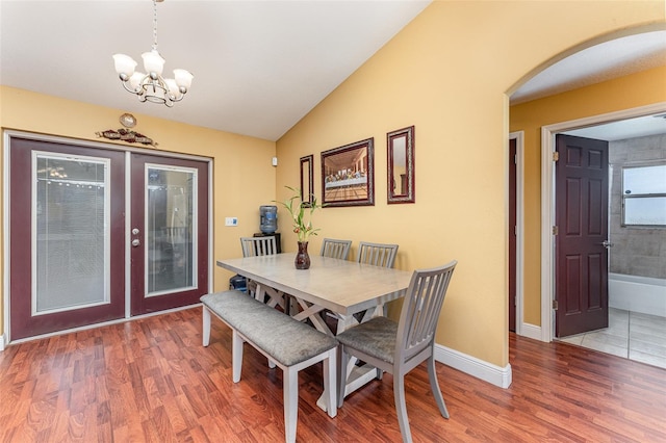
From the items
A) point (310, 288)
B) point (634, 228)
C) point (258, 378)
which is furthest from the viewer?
point (634, 228)

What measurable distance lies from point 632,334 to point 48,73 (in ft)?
19.9

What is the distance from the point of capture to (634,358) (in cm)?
230

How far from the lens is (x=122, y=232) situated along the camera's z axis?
3.15 metres

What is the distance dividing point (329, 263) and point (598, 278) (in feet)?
9.47

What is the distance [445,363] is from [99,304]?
3.65m

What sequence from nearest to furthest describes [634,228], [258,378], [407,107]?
[258,378] → [407,107] → [634,228]

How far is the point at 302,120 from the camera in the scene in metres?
3.81

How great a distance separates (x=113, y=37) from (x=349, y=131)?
2192 millimetres

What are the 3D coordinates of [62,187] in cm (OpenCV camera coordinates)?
(-283, -35, 285)

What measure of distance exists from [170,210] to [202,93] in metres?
1.53

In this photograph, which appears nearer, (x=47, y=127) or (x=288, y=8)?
(x=288, y=8)

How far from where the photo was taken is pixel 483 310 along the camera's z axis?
2.08m

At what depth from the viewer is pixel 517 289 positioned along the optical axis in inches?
112

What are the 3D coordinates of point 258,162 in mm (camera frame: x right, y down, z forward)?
(-1149, -908, 4199)

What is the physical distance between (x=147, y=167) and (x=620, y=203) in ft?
21.6

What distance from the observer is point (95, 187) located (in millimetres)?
3006

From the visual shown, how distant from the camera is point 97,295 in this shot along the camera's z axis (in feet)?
10.00

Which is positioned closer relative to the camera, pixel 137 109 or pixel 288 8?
pixel 288 8

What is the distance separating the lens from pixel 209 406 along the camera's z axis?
1764 millimetres

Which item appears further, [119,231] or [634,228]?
[634,228]

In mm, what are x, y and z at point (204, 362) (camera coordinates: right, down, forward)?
(-1082, 1187, 2289)

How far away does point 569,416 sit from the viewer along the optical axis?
165 cm
